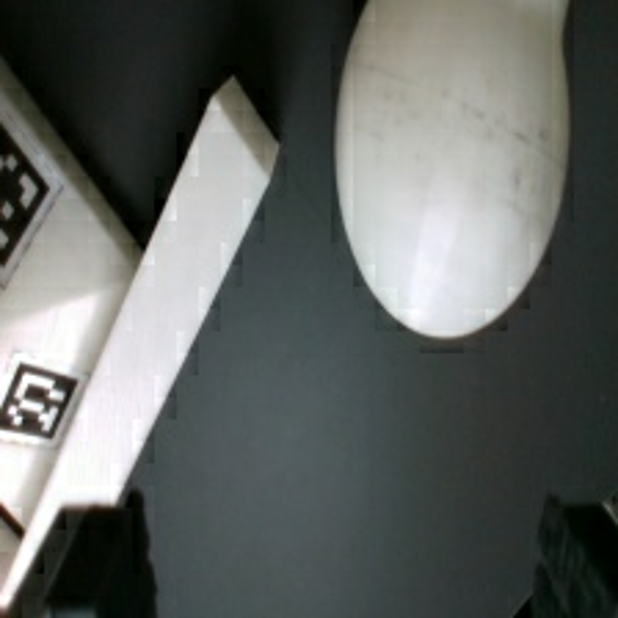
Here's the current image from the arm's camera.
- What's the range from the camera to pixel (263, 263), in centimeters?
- 16 centimeters.
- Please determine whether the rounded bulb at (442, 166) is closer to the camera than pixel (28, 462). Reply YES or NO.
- YES.
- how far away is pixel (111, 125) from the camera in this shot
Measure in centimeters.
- 15 centimeters.
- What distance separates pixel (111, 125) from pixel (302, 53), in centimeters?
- 7 centimeters.
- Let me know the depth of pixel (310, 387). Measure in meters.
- 0.17 meters.
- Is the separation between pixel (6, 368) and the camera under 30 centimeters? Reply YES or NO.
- YES.
